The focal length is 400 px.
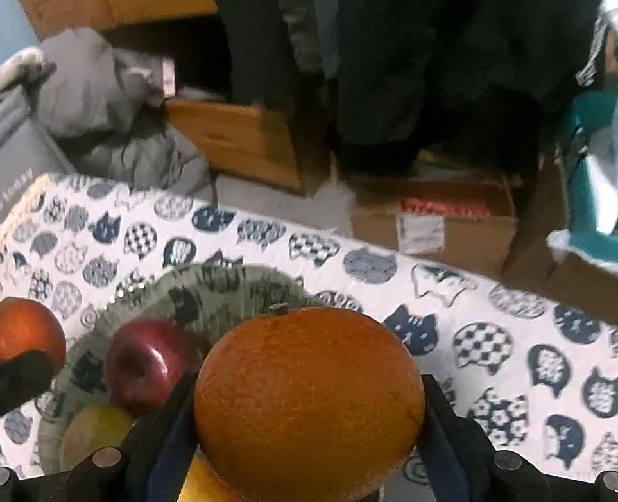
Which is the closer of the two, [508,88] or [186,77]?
[508,88]

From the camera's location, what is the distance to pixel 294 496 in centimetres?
8.1

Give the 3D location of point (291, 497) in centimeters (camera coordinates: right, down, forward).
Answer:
(-0.4, 5.8, 8.1)

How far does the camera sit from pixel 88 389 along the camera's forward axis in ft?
0.883

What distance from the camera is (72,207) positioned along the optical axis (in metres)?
0.392

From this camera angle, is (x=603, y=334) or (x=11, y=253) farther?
(x=11, y=253)

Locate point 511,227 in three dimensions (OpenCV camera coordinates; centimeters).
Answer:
(31.4, -4.1, 55.9)

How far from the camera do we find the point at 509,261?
23.34 inches

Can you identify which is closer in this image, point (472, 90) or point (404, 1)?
point (404, 1)

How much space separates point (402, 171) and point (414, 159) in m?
0.046

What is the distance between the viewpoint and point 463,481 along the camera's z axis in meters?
0.066

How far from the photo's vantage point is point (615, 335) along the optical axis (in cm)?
21.3

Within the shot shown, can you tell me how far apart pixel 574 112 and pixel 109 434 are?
0.561m

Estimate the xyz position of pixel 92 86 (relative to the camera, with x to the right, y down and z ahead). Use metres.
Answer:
(-0.386, -0.303, 0.595)

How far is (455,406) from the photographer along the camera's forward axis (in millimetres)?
214

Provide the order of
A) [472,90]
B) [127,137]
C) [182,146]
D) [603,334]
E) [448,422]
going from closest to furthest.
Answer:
[448,422]
[603,334]
[472,90]
[127,137]
[182,146]

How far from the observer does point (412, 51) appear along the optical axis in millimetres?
379

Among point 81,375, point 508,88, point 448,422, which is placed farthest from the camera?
point 508,88

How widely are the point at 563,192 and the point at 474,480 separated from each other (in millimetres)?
421

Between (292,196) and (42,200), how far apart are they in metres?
0.545

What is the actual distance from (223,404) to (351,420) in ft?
0.100

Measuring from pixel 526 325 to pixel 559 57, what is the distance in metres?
0.321

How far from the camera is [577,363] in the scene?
21.5cm
